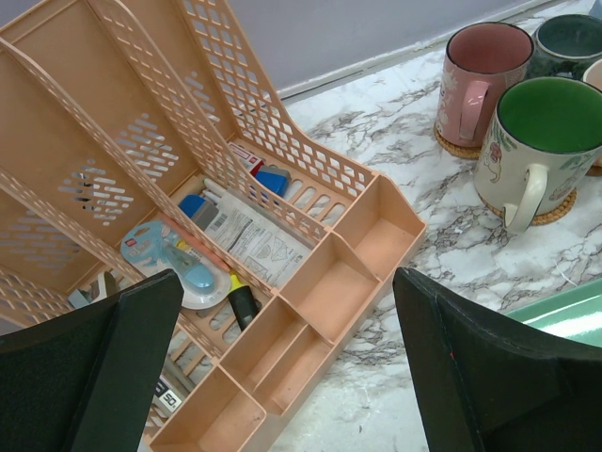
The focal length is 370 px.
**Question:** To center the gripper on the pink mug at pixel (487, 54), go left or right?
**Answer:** Hmm, right.

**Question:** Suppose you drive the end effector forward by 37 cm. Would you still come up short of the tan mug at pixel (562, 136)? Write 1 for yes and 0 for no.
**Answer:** 0

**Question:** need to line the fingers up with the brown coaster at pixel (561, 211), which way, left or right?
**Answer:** The answer is right.

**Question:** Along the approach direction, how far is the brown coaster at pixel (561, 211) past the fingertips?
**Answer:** The brown coaster at pixel (561, 211): 19.8 cm.

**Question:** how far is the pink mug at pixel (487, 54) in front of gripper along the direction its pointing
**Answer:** 34.0 cm forward.

